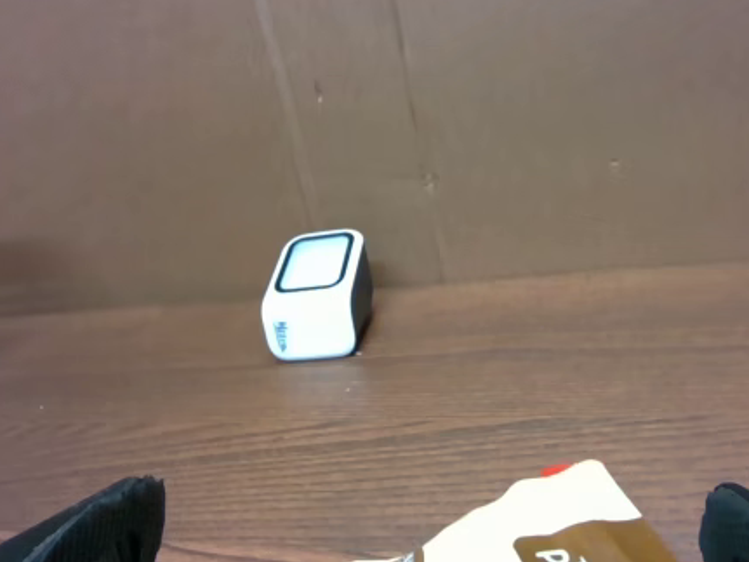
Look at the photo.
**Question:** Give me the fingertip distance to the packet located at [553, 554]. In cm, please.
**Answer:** 16.9

